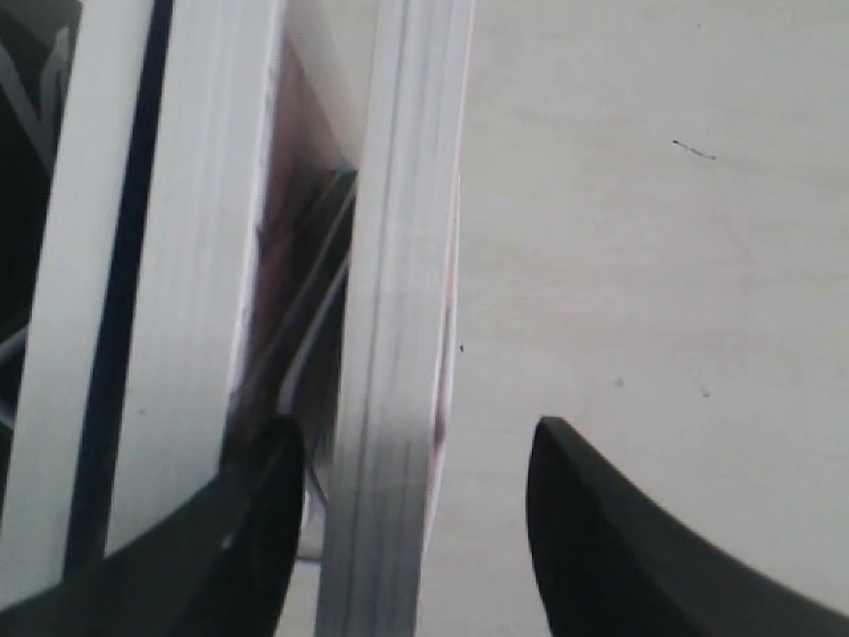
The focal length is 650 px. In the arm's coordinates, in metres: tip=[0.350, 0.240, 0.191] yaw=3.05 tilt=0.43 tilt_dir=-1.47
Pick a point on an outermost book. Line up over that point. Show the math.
Outermost book: at (399, 266)
Spot straight below the gripper: (419, 464)
Error right in the picture ≈ -0.003 m
Error up in the picture ≈ 0.035 m
Picture right, in the arm's axes = (cos(yaw), sin(yaw)) = (cos(3.05), sin(3.05)) = (-0.996, 0.091)
Picture up, in the arm's axes = (-sin(yaw), cos(yaw)) = (-0.091, -0.996)
Move = error right * picture right + error up * picture up = -0.003 * (-0.996, 0.091) + 0.035 * (-0.091, -0.996) = (0.000, -0.035) m
Goal = tip + move = (0.350, 0.240) + (0.000, -0.035) = (0.350, 0.205) m
Distance to move = sqrt(0.000^2 + (-0.035)^2) = 0.035 m
Already lined up (within 0.02 m)? 0.035 >= 0.02, so no
